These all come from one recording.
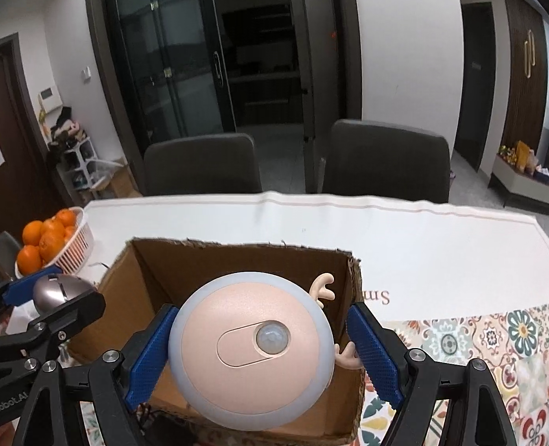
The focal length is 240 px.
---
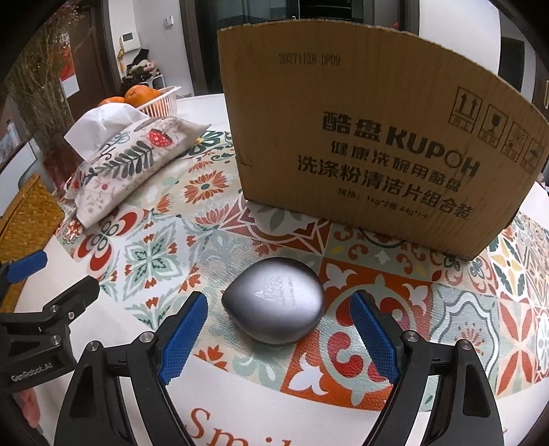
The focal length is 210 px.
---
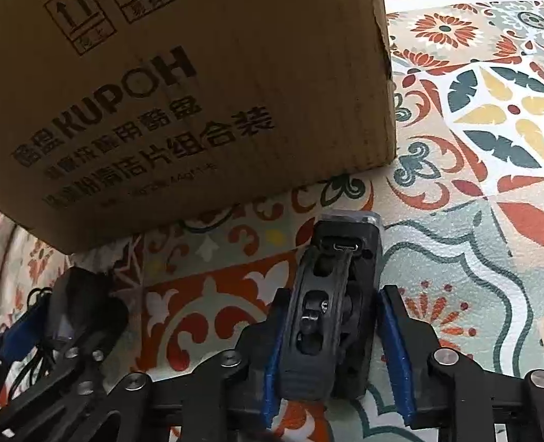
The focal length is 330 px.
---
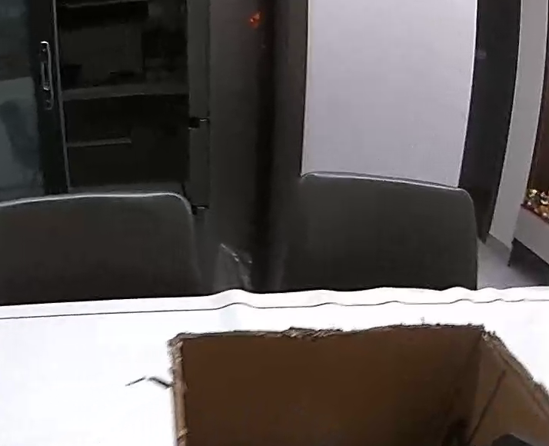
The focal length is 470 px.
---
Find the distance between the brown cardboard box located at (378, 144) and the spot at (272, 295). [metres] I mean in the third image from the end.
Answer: Close to 0.103 metres.
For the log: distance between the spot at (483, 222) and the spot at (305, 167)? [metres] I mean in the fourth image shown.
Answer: They're about 2.124 metres apart.
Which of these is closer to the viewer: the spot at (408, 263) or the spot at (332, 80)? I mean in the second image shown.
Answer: The spot at (332, 80) is nearer.
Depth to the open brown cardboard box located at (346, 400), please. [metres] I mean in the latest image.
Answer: Around 0.322 metres.
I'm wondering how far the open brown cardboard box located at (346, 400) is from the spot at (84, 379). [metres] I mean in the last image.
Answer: It comes to 0.283 metres.
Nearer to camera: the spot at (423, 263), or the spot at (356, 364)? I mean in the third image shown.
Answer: It's the spot at (356, 364).
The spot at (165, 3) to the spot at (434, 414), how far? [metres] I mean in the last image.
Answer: That's roughly 1.707 metres.
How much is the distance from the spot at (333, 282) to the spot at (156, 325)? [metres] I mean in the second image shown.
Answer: Roughly 0.131 metres in a straight line.
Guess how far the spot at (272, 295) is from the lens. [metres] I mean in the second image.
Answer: About 0.110 metres.
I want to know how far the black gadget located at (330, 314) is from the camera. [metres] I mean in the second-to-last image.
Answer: Approximately 0.094 metres.
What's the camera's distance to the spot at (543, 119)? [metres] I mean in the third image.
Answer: I'd estimate 0.127 metres.
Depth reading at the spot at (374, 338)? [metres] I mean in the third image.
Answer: Estimated at 0.115 metres.
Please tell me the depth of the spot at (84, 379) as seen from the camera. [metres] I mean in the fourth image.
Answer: I'd estimate 0.444 metres.
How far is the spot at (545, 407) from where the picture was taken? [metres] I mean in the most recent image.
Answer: Estimated at 0.252 metres.
